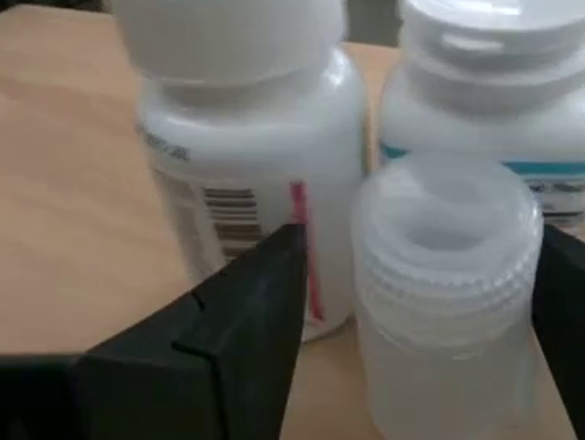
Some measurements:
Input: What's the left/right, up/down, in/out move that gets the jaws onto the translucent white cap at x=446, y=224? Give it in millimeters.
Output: Relative to the jaws and in their own frame, the translucent white cap at x=446, y=224 is 2 mm right, 13 mm up and 17 mm back.
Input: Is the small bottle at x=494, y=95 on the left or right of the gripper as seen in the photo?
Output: Aligning the TCP with the small bottle at x=494, y=95 requires a shift to the right.
